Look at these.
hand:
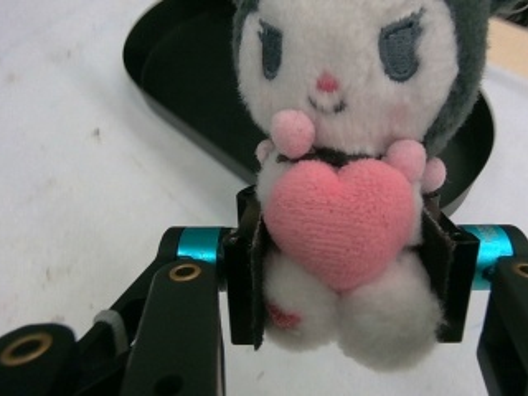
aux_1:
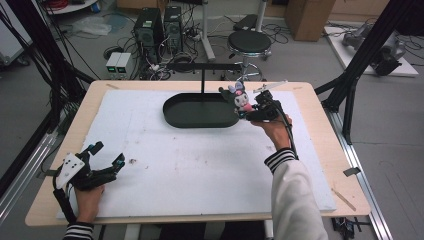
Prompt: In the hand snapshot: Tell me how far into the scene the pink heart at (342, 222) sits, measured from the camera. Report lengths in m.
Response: The pink heart at (342, 222) appears at a camera distance of 0.068 m.

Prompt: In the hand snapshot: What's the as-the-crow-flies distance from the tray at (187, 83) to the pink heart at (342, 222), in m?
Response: The distance separating the tray at (187, 83) and the pink heart at (342, 222) is roughly 0.268 m.

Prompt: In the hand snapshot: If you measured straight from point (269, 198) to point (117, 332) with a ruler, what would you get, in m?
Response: Measured point to point, point (269, 198) and point (117, 332) are 0.039 m apart.

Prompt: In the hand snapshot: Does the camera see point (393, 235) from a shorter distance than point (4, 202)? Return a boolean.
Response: True

